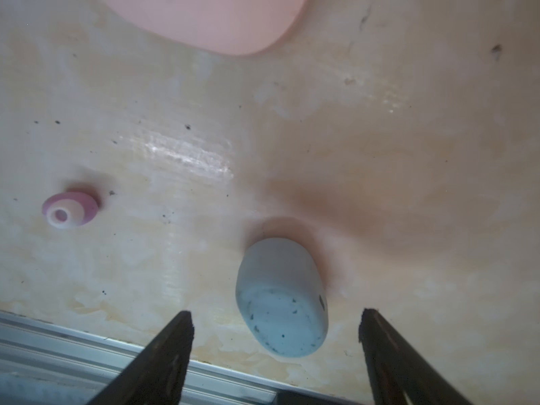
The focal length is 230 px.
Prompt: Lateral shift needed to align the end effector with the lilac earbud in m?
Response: left by 0.090 metres

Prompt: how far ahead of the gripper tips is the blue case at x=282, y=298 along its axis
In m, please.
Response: around 0.007 metres

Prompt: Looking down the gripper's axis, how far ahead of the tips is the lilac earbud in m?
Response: around 0.022 metres

